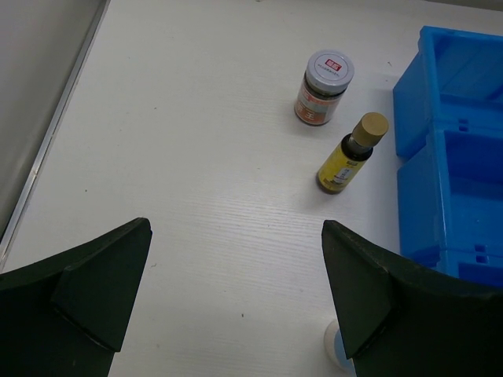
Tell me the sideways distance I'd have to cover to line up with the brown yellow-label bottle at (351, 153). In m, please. 0.122 m right
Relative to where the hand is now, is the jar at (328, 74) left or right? right
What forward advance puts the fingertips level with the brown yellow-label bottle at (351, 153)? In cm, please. 16.8 cm
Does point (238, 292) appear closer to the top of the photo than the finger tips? no
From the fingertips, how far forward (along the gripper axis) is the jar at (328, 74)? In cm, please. 28.5 cm
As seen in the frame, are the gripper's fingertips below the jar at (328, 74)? yes
